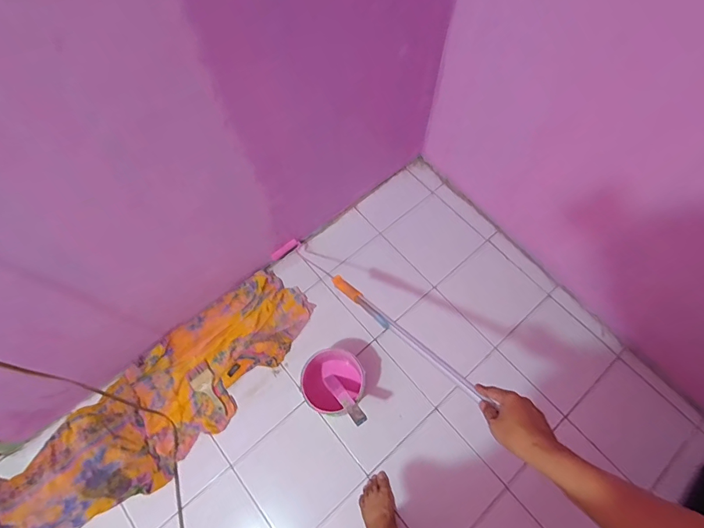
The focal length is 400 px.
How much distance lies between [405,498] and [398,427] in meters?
0.194

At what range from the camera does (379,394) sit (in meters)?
1.311

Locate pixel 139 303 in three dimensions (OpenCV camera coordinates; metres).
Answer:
(-0.588, 0.109, 1.128)

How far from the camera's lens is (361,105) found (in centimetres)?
134.6

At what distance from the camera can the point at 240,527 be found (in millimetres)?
1173

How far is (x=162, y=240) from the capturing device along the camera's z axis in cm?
109.1

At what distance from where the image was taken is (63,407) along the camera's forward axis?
1233 millimetres

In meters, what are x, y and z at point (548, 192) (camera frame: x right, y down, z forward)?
(0.633, -0.229, 1.271)

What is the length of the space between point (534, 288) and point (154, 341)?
1.305 metres

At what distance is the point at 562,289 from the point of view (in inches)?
55.76

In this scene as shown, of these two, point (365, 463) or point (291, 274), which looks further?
point (291, 274)

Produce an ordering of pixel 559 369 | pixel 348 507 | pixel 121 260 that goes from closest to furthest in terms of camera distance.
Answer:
pixel 121 260, pixel 348 507, pixel 559 369

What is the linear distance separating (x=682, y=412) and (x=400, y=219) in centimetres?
112.2

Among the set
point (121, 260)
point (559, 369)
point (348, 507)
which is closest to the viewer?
point (121, 260)

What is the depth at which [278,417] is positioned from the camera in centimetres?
129.7

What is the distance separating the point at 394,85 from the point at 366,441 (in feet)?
3.759

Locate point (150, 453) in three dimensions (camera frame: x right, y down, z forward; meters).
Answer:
(-0.604, 0.567, 1.228)

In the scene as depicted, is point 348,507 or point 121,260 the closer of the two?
point 121,260

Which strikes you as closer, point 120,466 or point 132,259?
point 132,259

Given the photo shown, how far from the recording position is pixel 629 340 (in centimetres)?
132.2

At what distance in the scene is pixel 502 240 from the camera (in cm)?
151.3

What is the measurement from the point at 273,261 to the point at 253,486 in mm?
729

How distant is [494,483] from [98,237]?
4.126 ft
